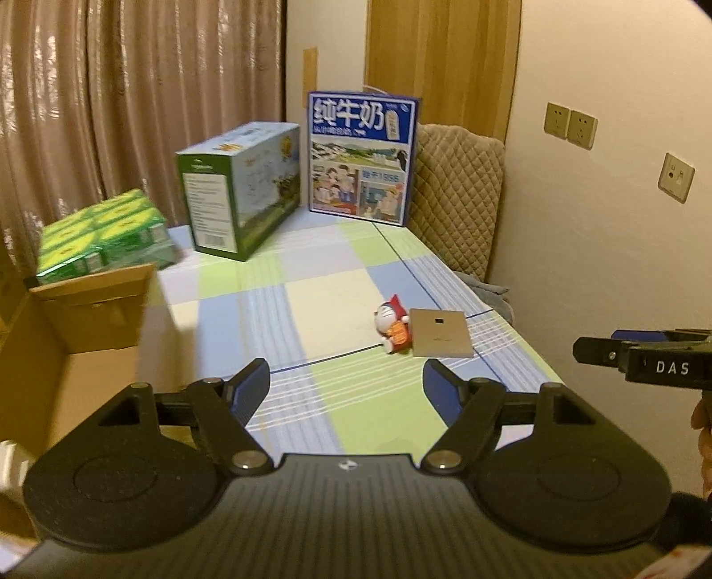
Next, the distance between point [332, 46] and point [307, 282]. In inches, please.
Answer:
27.3 inches.
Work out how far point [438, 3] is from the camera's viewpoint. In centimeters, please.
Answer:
58.3 centimeters.
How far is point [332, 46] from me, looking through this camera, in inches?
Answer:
30.1 inches.
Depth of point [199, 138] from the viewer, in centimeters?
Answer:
128.2 centimeters.
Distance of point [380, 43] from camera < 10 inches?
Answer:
No.
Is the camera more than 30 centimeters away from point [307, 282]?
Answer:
Yes.
